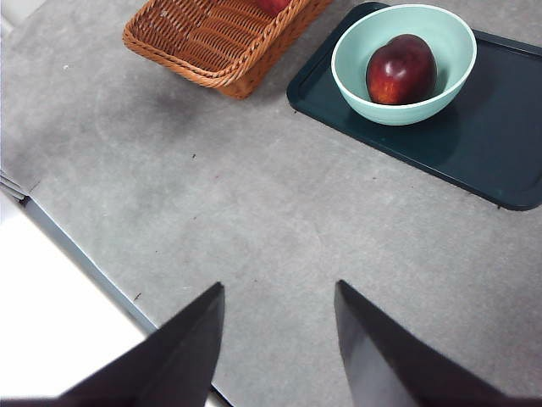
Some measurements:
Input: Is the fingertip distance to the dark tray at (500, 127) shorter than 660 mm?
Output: yes
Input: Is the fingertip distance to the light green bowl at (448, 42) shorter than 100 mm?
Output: no
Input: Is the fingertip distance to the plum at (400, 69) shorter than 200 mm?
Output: no
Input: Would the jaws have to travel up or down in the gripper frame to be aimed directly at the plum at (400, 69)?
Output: up
